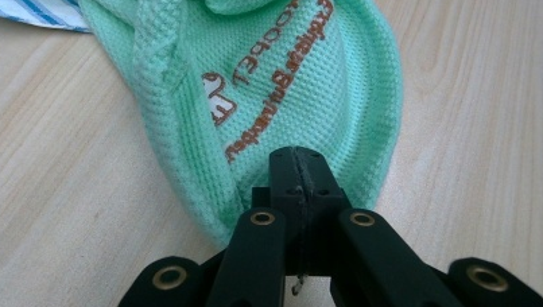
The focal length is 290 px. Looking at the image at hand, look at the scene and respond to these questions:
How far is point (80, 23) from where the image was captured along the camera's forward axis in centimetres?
12.4

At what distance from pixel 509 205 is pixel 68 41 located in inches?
7.89

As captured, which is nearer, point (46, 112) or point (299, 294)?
point (299, 294)

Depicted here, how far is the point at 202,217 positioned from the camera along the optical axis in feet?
0.29

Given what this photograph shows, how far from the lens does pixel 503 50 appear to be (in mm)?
155

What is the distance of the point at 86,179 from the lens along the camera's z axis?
0.341ft

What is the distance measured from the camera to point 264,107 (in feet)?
0.34

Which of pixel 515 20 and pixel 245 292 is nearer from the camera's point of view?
pixel 245 292

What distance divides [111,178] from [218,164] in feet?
0.14

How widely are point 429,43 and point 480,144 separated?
57 mm

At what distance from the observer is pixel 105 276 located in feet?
0.31

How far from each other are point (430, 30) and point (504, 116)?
5.6 cm

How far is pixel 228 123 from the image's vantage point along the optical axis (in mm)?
100

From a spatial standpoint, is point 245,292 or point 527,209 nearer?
point 245,292

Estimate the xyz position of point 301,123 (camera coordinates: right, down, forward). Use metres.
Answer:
(0.010, -0.010, 0.101)

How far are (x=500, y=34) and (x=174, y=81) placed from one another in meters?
0.17

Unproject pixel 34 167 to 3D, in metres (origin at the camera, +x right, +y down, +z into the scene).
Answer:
(-0.086, 0.005, 0.103)

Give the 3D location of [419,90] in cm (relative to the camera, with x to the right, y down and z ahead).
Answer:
(7.0, -3.0, 13.8)

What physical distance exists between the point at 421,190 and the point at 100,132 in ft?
0.43

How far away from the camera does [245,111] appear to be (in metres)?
0.10

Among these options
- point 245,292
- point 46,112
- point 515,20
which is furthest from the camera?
point 515,20

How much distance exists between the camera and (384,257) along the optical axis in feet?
0.18

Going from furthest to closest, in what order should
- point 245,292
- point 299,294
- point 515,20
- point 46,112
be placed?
point 515,20
point 46,112
point 299,294
point 245,292
